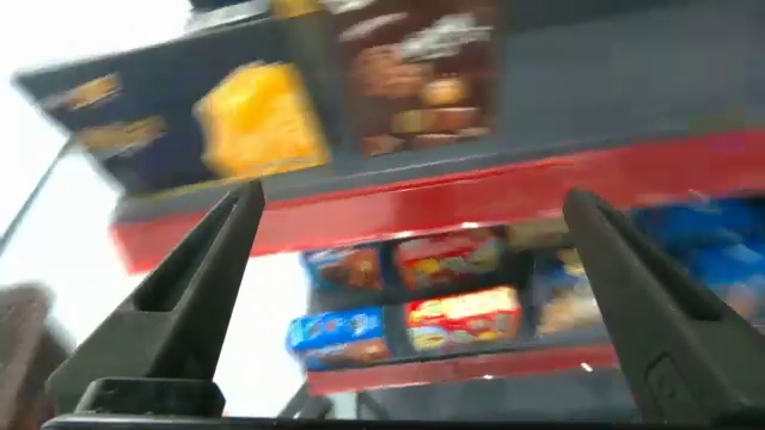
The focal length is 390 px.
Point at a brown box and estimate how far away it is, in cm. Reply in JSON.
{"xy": [415, 42], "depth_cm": 20.1}
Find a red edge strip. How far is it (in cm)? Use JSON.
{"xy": [652, 172], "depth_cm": 23.8}
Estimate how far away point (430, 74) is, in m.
0.216
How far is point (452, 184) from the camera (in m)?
0.246
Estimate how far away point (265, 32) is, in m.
0.198
